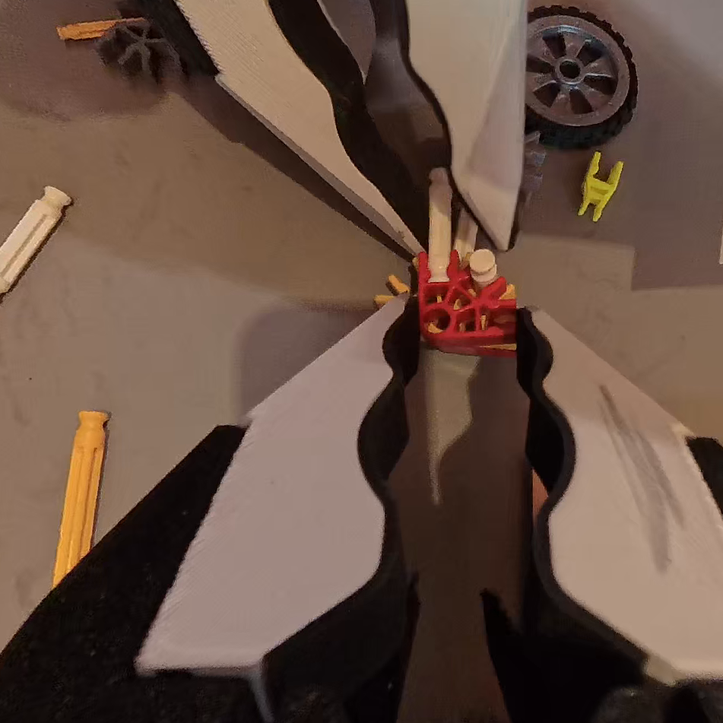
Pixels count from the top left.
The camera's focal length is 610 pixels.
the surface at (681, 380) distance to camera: 0.162 m.
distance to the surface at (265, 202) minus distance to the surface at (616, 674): 0.114 m.
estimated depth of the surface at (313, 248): 0.173 m.
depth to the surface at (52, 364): 0.167 m.
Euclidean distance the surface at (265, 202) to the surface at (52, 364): 0.067 m.
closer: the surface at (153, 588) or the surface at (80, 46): The surface at (153, 588).
